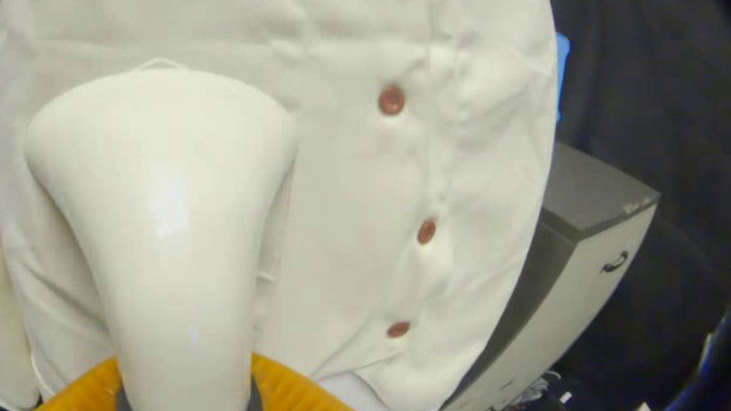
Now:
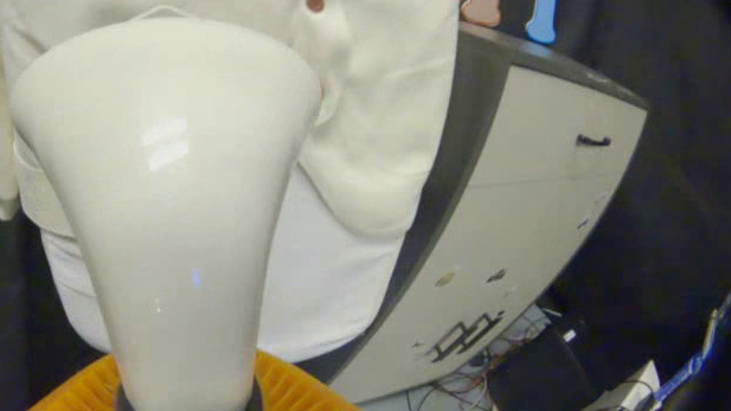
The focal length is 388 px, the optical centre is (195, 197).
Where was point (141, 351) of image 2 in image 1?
moved
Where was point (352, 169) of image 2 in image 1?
[418, 374]
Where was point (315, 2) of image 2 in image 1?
[429, 221]
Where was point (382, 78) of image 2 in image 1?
[467, 286]
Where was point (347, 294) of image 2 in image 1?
out of view
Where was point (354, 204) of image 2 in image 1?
[414, 400]
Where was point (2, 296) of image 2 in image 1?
out of view
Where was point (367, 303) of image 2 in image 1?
out of view
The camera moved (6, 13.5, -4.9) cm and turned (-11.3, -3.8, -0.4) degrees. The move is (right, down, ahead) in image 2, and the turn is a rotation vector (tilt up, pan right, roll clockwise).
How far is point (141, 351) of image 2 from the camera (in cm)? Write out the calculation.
Match in image 1: it moved, so can't triangulate
Depth ~ 9.9 cm
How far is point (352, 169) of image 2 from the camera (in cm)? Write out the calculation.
Match in image 1: (418, 374)
Lens distortion: too large to triangulate
Depth ~ 29.6 cm
